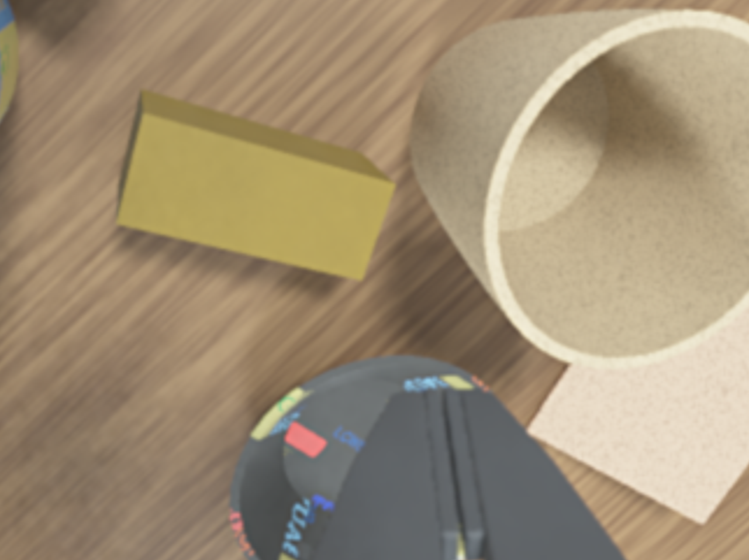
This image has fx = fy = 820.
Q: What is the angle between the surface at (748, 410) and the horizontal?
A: 17 degrees
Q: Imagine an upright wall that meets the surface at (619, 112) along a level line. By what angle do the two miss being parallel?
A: 9 degrees
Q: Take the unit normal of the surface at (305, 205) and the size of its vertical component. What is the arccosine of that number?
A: 0 degrees
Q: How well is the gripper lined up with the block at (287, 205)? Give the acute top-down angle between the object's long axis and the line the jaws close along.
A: 21 degrees
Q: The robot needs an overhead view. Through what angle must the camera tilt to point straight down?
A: 27 degrees
